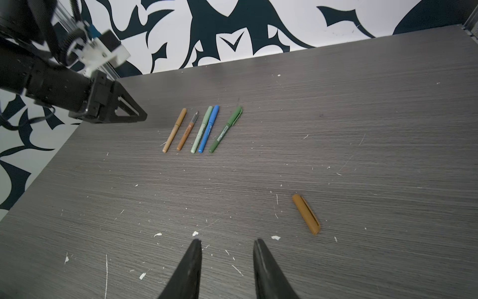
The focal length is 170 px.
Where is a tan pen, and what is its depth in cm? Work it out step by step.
Position in the image: (183, 111)
Endpoints: (163, 152), (185, 108)
Size in the image = sqrt((185 - 163)^2 + (152 - 108)^2) = 49 px
Real size ≈ 13.9 cm
Depth = focal length * real size / size in the image = 170 * 13.9 / 49 = 48.2 cm
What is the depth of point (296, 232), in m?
0.25
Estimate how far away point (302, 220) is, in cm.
26.0
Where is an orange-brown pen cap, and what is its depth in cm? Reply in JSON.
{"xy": [309, 217], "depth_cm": 25.1}
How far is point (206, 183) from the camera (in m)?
0.34
